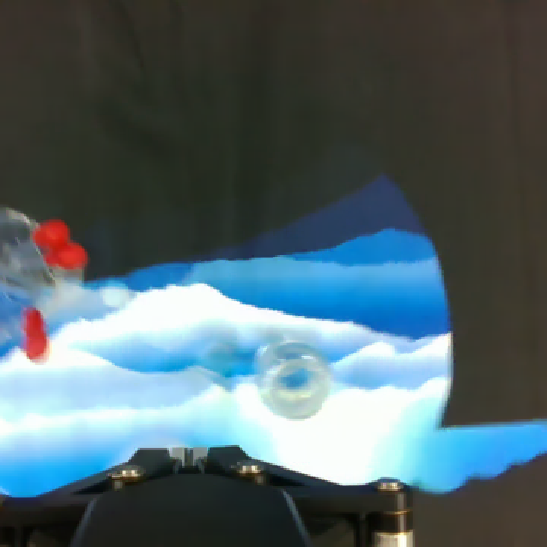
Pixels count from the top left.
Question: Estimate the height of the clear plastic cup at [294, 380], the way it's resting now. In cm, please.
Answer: ~4.4 cm

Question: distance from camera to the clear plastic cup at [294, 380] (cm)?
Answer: ~42.6 cm

